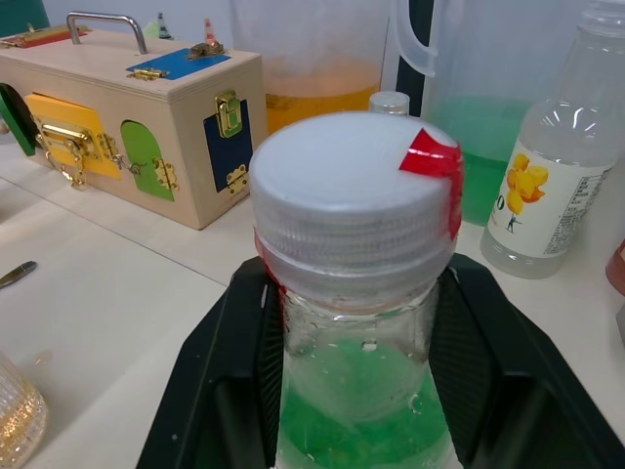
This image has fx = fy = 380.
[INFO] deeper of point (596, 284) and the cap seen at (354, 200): point (596, 284)
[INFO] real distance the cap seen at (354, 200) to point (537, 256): 28.8 cm
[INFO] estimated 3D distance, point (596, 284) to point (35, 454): 39.6 cm
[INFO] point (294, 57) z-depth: 36.2 cm
